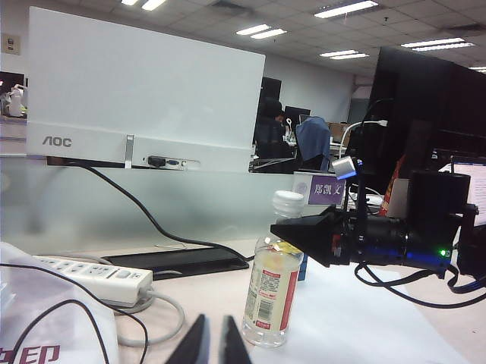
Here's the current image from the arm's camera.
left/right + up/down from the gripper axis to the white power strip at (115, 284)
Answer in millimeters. left by 179 mm / down by 277 mm
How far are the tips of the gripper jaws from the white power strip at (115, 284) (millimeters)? 436 mm
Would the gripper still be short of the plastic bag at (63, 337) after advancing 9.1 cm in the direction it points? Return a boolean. true
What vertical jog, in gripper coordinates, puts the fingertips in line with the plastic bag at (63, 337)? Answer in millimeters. down by 249 mm
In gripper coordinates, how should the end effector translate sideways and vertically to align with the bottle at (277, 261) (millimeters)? right by 42 mm / down by 215 mm
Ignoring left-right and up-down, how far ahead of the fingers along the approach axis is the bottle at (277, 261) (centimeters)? 26.5 cm
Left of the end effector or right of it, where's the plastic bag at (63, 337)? left
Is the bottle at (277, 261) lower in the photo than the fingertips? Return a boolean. false
